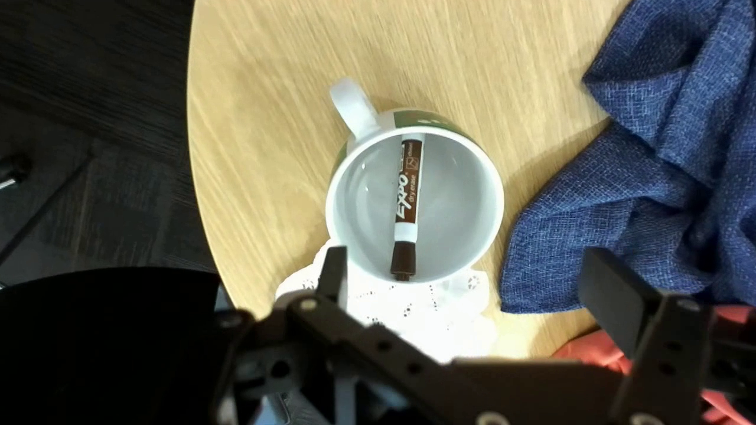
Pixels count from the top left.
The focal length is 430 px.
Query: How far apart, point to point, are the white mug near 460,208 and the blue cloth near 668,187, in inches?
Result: 7
